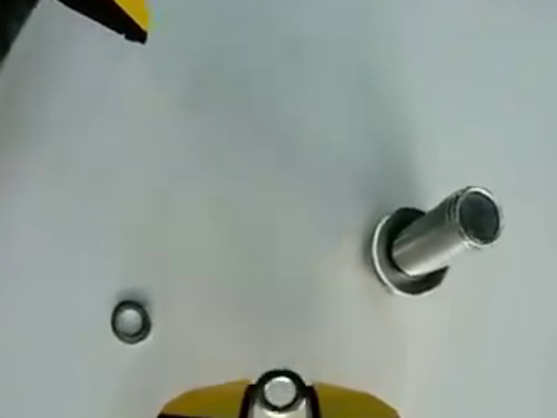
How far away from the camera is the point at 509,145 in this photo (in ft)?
0.569

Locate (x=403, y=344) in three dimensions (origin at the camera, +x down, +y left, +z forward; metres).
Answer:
(0.057, -0.054, 0.138)

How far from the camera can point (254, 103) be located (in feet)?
0.566

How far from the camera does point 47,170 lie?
159mm

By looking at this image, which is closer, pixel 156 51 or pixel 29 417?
pixel 29 417

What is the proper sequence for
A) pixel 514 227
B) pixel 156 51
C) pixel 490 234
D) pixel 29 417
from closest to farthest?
pixel 490 234 < pixel 29 417 < pixel 514 227 < pixel 156 51

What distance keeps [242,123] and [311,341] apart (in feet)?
0.343

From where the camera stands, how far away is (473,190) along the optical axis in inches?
3.51

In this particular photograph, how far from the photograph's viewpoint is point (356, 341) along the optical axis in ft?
0.452

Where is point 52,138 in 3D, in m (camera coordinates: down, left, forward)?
(-0.041, 0.123, 0.165)

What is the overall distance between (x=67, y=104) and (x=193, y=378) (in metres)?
0.161

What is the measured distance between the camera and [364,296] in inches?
5.67

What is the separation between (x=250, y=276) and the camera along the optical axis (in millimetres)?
145

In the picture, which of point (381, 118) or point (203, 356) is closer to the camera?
point (203, 356)

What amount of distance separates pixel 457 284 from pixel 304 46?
5.83 inches

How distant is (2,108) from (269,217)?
18.9 centimetres

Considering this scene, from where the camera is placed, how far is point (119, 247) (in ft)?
0.482

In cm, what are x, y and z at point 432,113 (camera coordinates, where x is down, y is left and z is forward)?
(-5.2, -8.3, 17.6)

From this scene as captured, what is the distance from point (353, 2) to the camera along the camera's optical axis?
0.203m

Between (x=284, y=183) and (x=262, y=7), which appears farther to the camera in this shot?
(x=262, y=7)

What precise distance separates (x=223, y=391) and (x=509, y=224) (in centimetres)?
15.8

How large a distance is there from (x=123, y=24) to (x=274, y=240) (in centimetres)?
10.2

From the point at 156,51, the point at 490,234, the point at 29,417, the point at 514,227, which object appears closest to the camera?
the point at 490,234
